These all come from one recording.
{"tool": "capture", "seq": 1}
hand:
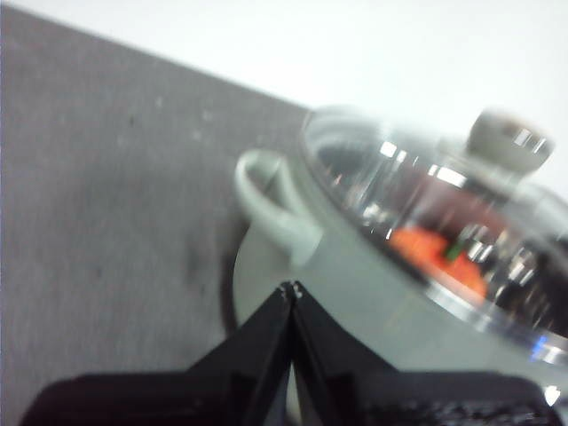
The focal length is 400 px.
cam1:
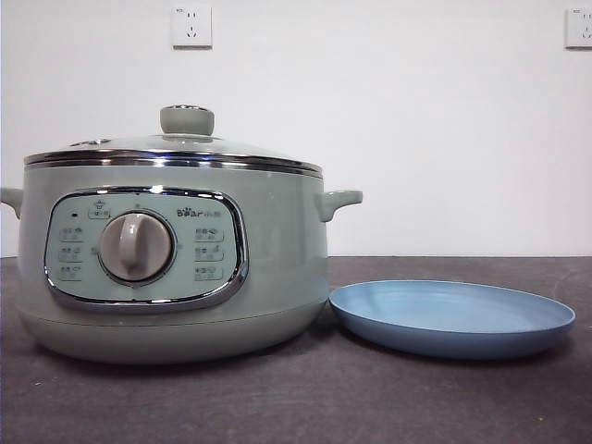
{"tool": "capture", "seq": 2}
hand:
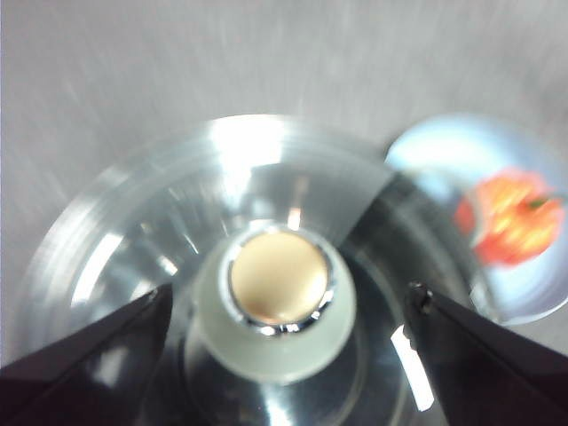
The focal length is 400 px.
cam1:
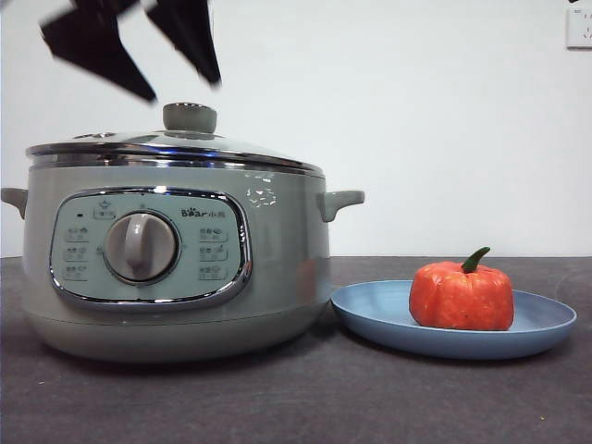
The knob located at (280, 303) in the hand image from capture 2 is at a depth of 15.3 cm.
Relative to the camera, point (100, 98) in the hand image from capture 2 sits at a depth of 43.6 cm.
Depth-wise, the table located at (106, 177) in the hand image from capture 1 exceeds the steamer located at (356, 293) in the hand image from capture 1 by 17.8 cm.
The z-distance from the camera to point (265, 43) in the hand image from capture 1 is 73.7 cm.
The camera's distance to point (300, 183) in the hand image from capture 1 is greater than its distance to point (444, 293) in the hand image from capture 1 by 4.8 cm.
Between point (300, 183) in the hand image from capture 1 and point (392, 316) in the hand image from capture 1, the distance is 8.5 cm.
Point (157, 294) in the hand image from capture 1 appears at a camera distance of 29.0 cm.
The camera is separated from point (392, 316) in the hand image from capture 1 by 18.7 cm.
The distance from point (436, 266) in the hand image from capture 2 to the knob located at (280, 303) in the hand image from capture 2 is 13.0 cm.
